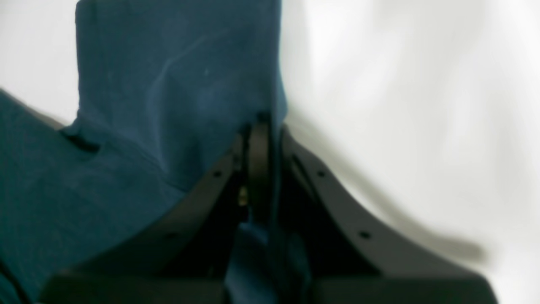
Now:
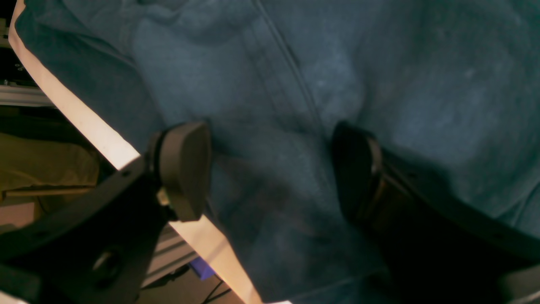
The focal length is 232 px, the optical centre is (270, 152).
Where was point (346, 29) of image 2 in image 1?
out of view
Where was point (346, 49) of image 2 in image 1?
out of view
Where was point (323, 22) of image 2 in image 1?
out of view
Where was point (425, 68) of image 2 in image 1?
out of view
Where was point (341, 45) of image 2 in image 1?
out of view
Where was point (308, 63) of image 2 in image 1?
out of view
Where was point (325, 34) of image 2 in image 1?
out of view
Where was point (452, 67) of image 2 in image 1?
out of view
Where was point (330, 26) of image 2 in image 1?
out of view
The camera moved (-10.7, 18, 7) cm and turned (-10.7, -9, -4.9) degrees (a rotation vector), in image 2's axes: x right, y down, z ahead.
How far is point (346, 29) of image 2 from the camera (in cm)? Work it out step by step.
Same point in image 1: out of view, so can't triangulate
Estimated depth ≈ 10.8 cm
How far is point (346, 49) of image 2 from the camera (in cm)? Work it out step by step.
Same point in image 1: out of view, so can't triangulate
Estimated depth ≈ 10.9 cm
